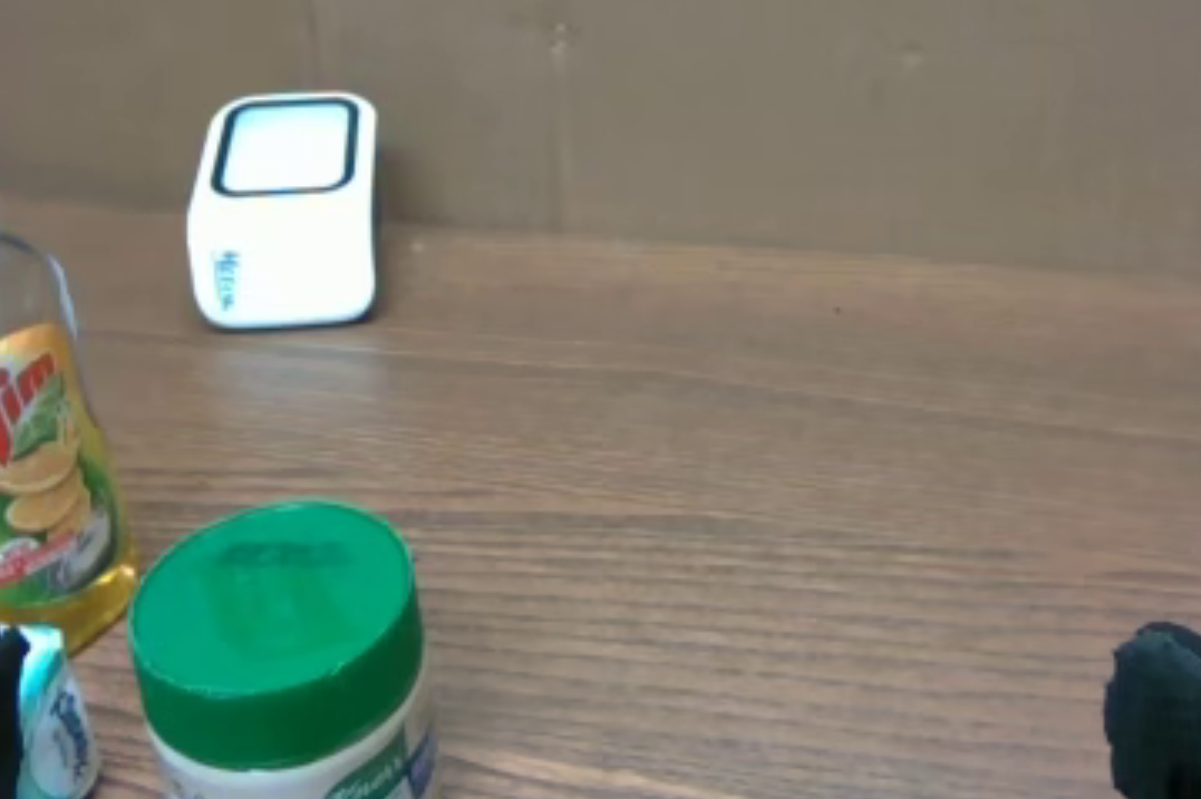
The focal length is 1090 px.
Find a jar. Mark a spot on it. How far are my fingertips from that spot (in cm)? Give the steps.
Where the fingertips would meet: pixel (590, 675), depth: about 9.5 cm
Jar: pixel (279, 616), depth: about 24.7 cm
Ahead = object depth - fingertip depth = 24.7 - 9.5 = 15.2 cm
Right of the fingertips: about -7.1 cm
Down from the fingertips: about 4.3 cm
Distance = sqrt(ahead^2 + right^2 + down^2) = sqrt(15.2^2 + (-7.1)^2 + 4.3^2) = 17.3 cm
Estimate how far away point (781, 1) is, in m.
0.573
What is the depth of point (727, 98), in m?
0.602
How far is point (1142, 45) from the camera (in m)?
0.539
